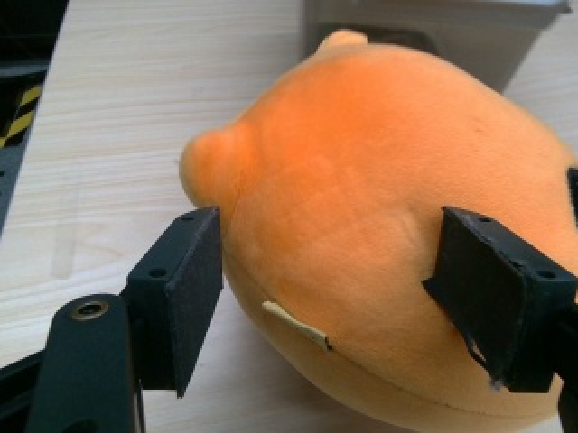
Q1. does the point at x=324, y=242 exceed 88 millimeters in distance from the camera
(Y/N)
A1. Y

Q2. closer one? the point at x=428, y=338 / the point at x=130, y=145
A2. Between the point at x=428, y=338 and the point at x=130, y=145, the one closer to the camera is the point at x=428, y=338.

Q3. Is the point at x=284, y=31 more remote from the camera than the point at x=38, y=186? (Y/N)
A3. Y

Q4. What's the distance to the point at x=156, y=300 from the camera position?
A4. The z-distance from the camera to the point at x=156, y=300 is 68 millimeters.

Q5. What's the depth to the point at x=83, y=210?
A5. The point at x=83, y=210 sits 219 millimeters from the camera.

Q6. How far is it from the point at x=284, y=31 over to the point at x=38, y=186?
A6. In the real scene, the point at x=284, y=31 and the point at x=38, y=186 are separated by 266 millimeters, point to point.

